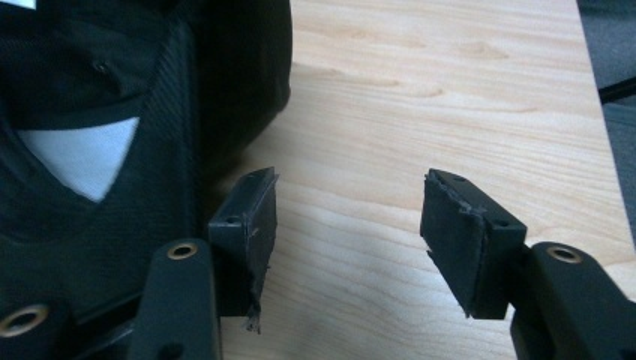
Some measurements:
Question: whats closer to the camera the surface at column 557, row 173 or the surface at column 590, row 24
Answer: Looks like the surface at column 557, row 173.

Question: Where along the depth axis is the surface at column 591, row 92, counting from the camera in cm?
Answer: Around 24.3 centimeters.

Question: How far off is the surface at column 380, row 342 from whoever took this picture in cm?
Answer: Estimated at 14.5 centimeters.

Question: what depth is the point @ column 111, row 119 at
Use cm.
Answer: 20.4 centimeters from the camera.

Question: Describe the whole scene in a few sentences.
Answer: A black gripper with its jaws open is above a light wood-grain tabletop. On the left is a large black fabric item with a pale patch showing on it. Past the table's right edge there is a grey-blue surface with a thin dark bar across it.

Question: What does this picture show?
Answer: It shows an open black gripper over a light wooden table, beside a black fabric item on the left.

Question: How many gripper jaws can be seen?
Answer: Two

